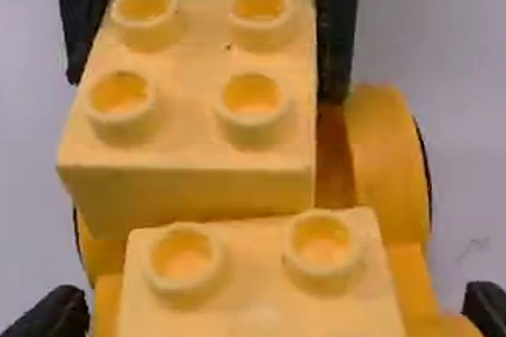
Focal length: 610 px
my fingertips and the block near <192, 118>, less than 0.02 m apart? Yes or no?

No

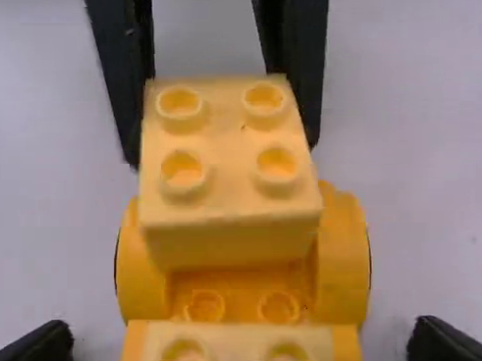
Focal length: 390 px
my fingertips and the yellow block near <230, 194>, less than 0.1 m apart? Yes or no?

Yes

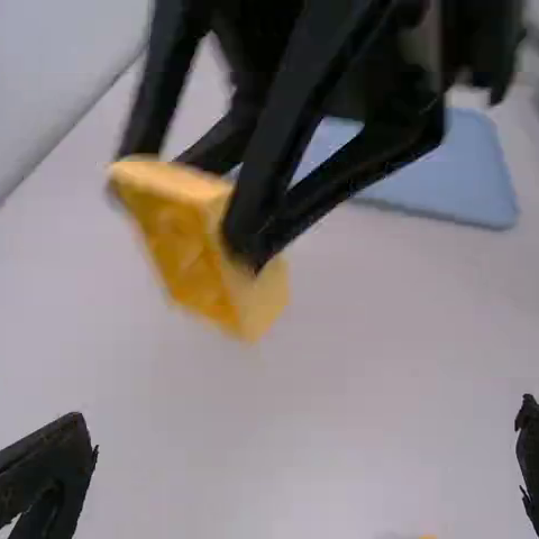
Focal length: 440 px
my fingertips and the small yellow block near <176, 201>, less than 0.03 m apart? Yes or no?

No

